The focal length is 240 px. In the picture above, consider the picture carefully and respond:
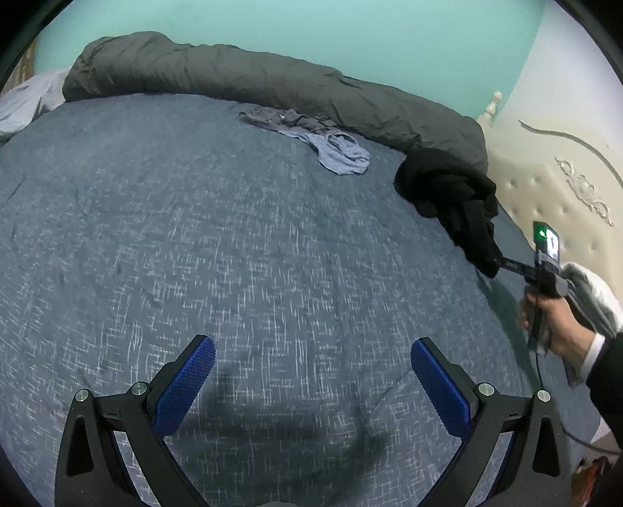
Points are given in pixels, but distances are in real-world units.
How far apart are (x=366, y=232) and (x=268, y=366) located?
24.9 centimetres

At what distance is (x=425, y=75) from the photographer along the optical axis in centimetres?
77.7

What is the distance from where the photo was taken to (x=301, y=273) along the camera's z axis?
0.847 ft

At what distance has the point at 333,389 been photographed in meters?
0.19

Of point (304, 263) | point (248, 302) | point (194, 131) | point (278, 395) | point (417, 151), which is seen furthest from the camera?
point (417, 151)

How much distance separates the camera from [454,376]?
0.07 meters

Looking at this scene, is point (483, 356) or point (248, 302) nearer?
point (248, 302)

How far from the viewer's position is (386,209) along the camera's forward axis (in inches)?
17.28

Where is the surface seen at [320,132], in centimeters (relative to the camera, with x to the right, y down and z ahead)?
(2.2, -36.8, 59.4)

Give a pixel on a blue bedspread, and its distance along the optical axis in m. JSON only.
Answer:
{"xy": [194, 234], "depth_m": 0.238}

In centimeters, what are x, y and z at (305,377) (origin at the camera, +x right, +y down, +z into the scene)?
(-0.6, 9.4, 18.8)

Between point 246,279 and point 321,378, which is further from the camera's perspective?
point 246,279

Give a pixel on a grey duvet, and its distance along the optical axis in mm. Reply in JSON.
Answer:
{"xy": [233, 73], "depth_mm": 526}

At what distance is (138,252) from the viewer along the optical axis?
0.19 metres

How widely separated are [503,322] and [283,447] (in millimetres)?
443

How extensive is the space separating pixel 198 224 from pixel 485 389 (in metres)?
0.28

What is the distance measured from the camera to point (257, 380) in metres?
0.17

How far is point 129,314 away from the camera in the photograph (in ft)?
0.51

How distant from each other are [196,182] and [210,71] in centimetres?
53.9
